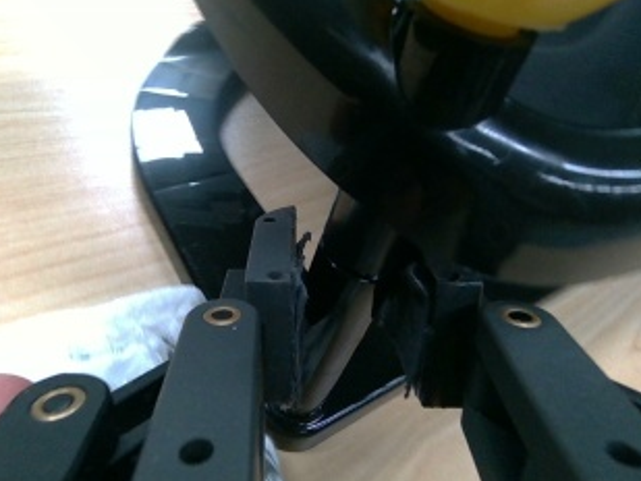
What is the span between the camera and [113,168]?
18.8cm

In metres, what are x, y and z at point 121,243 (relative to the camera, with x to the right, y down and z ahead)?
(-0.074, 0.001, 0.164)

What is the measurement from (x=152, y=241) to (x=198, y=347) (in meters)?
0.11

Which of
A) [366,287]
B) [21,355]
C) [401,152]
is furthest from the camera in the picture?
[21,355]

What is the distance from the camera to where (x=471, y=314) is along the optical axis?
0.08 meters

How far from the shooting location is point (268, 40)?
6.0cm

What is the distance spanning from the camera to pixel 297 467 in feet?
0.42

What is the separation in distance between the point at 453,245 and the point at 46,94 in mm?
221

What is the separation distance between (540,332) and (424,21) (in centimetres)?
4.9

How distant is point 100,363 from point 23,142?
0.11 metres

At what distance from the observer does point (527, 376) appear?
62 mm

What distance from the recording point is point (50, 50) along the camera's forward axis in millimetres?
235

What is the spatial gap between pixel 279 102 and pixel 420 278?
4.1 centimetres

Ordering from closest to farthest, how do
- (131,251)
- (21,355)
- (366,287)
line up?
1. (366,287)
2. (21,355)
3. (131,251)

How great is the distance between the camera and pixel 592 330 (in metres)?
0.19

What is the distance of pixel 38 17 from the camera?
9.98 inches

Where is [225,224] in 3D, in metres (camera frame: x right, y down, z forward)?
(-0.038, -0.006, 0.177)

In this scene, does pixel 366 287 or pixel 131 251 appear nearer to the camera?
pixel 366 287

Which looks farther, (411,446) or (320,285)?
(411,446)

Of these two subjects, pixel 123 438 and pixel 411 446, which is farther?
pixel 411 446

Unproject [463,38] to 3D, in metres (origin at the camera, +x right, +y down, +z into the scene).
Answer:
(0.016, -0.023, 0.053)

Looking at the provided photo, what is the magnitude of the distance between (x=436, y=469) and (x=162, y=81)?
0.701 ft

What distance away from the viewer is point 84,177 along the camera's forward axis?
0.18m
